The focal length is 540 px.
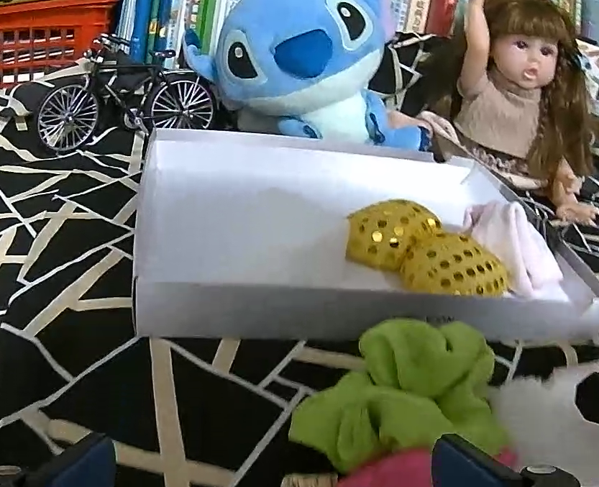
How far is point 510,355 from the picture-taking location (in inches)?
11.69

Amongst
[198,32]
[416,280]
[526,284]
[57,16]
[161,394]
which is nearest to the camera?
[161,394]

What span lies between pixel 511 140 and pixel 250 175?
0.291 meters

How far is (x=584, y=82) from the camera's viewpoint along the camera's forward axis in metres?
0.513

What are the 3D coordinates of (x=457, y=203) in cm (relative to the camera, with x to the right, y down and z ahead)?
(14.3, -3.9, 47.3)

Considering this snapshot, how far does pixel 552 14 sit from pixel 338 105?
0.824 ft

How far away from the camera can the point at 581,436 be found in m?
0.206

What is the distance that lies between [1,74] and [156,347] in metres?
0.366

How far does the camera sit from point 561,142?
527 millimetres

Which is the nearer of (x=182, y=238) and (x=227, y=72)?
(x=182, y=238)

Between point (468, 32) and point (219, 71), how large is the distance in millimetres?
252

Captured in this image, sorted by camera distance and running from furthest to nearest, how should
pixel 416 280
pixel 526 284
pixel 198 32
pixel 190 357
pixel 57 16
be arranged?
pixel 198 32, pixel 57 16, pixel 526 284, pixel 416 280, pixel 190 357

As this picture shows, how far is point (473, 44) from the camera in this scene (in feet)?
1.647

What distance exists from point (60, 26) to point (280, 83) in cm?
21.9

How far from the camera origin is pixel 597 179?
24.24 inches

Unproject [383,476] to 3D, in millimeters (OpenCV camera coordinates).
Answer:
(30, 79, 171)

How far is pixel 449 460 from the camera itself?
11.5cm

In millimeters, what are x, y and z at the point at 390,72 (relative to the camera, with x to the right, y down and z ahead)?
(102, -193, 578)

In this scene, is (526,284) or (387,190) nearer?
(526,284)

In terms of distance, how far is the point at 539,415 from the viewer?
21.5cm

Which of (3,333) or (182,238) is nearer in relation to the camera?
(3,333)

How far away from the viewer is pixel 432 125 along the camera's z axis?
569mm

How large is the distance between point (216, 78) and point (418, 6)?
268mm
